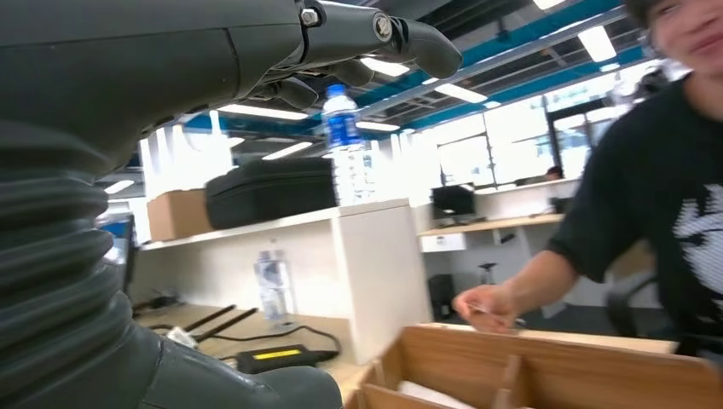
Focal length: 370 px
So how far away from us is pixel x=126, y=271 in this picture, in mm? It's roughly 1094 millimetres from the lens.
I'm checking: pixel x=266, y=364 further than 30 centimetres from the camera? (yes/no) Yes.
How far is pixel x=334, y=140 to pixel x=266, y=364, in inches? Around 14.3 inches, point to point.
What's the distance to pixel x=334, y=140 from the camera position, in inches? Looks like 24.8 inches.
